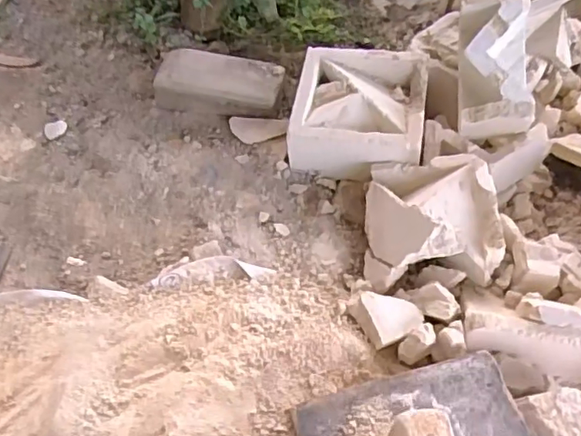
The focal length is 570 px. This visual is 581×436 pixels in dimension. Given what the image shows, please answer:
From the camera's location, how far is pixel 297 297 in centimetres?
73.4

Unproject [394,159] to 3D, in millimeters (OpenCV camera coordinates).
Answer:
(151, -84, 830)

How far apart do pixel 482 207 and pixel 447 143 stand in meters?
0.163

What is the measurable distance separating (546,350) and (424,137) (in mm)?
359

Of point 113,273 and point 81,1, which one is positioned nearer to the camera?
point 113,273

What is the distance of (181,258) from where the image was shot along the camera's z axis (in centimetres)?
78.4

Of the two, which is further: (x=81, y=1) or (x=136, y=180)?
(x=81, y=1)

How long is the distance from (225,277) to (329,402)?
22.1cm

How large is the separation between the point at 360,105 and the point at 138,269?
0.407m

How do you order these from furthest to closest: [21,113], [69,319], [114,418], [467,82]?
[21,113] > [467,82] > [69,319] > [114,418]

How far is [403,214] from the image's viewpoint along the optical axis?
2.507ft

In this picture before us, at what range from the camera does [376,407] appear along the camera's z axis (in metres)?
0.628

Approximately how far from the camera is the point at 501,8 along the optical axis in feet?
2.693

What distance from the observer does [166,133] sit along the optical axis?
3.117ft

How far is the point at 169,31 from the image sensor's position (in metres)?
1.084

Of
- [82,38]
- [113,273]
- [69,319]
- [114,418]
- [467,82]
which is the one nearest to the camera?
[114,418]

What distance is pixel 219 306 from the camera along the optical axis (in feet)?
2.306

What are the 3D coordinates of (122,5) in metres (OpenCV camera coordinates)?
(-0.336, -0.424, 1.144)

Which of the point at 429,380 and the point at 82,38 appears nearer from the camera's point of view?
the point at 429,380

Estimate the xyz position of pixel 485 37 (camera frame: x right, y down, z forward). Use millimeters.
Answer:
(280, -259, 822)

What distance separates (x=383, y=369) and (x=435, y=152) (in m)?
0.357

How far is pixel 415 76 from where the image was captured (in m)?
0.908

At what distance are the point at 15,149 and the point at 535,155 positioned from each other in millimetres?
815
